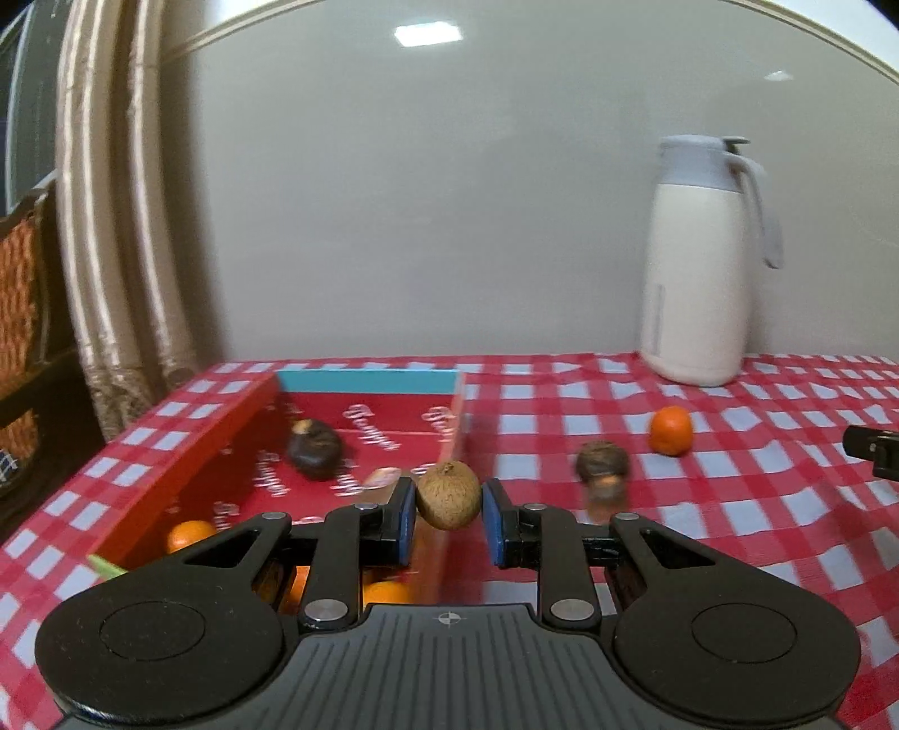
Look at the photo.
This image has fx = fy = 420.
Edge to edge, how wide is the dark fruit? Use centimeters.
4.3 centimeters

